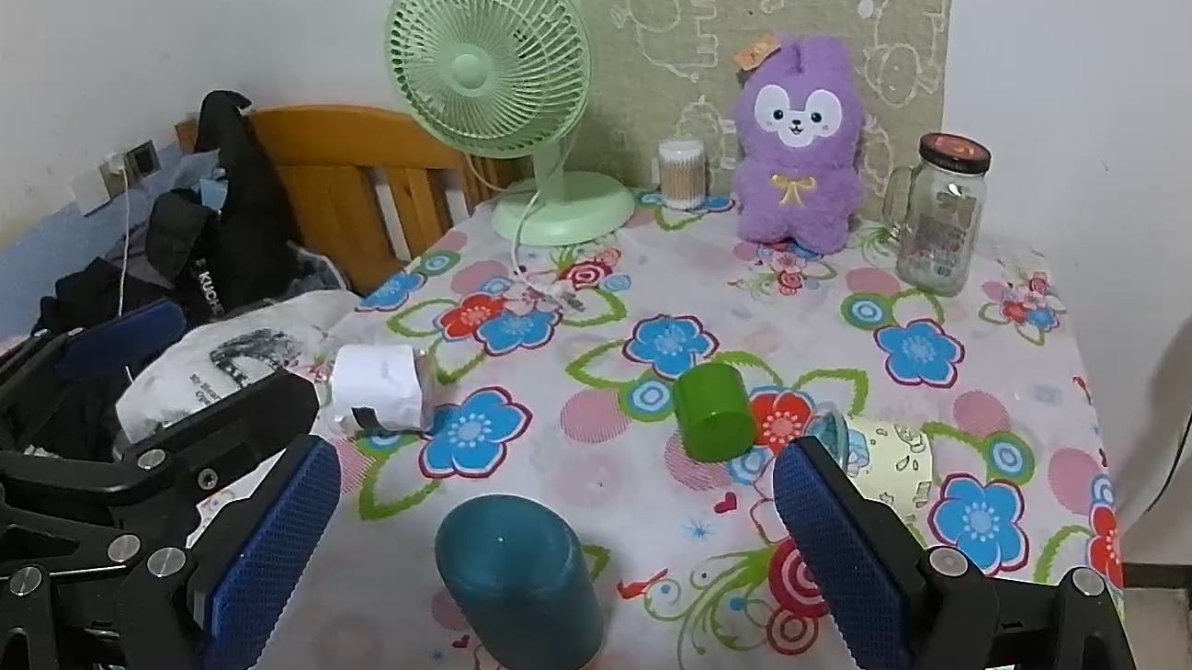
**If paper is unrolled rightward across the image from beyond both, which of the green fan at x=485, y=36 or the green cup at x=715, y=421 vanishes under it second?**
the green cup

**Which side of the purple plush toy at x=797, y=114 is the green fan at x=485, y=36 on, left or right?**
left

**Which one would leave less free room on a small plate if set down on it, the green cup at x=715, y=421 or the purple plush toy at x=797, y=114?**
the purple plush toy

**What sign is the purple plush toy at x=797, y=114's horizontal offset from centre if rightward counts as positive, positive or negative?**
positive

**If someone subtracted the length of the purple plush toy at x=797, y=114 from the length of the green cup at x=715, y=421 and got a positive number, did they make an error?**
yes

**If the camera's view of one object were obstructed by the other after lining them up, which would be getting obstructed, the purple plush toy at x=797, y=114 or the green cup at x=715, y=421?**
the purple plush toy

